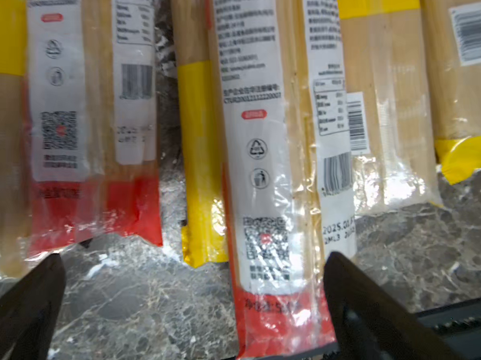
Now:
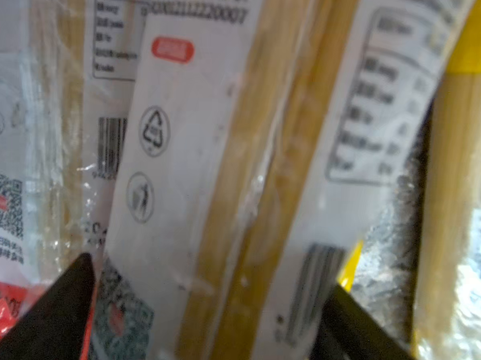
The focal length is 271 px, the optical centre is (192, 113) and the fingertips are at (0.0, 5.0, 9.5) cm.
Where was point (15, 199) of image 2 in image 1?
[71, 123]
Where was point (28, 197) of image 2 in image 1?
[81, 121]
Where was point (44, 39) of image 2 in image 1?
[90, 26]
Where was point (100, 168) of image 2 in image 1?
[124, 93]
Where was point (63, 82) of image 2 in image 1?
[100, 48]
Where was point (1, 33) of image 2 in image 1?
[66, 25]
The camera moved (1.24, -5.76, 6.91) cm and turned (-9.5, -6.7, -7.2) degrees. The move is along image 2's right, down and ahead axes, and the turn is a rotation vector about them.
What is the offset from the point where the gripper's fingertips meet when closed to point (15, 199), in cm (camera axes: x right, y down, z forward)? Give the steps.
In image 1: (71, 123)
Lens distortion: small
Without the rotation = (71, 123) rotated by (9.5, 6.7, 7.2) degrees = (109, 66)
Parallax in y = 66 - 199 = -133 px
Pixels from centre = 66 - 113 = -47 px
Depth = (focal length · move down - pixels from centre · move ahead) / parallax = (271 · (-5.76) - (-47) · 6.91) / (-133) = (-1560.96 - (-324.77)) / (-133) = -1236.19 / (-133) = 9.3 cm
Right of the camera ≈ -6.1 cm
Down from the camera ≈ 2.8 cm
From the fingertips = (right, down, depth) - fingertips = (-6.1, 2.8, 9.3) - (0.0, 5.0, 9.5) = (-6.1, -2.2, -0.2) cm
If I closed now, would that point be between the fingertips? no
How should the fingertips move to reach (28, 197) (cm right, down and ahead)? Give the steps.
In image 1: (81, 121)
Lens distortion: small
Without the rotation = (81, 121) rotated by (9.5, 6.7, 7.2) degrees = (118, 65)
Parallax in y = 65 - 197 = -132 px
Pixels from centre = 65 - 113 = -48 px
Depth = (focal length · move down - pixels from centre · move ahead) / parallax = (271 · (-5.76) - (-48) · 6.91) / (-132) = (-1560.96 - (-331.68)) / (-132) = -1229.28 / (-132) = 9.3 cm
Right of the camera ≈ -5.6 cm
Down from the camera ≈ 2.7 cm
From the fingertips = (right, down, depth) - fingertips = (-5.6, 2.7, 9.3) - (0.0, 5.0, 9.5) = (-5.6, -2.3, -0.2) cm
If I closed now, would that point be between the fingertips? no
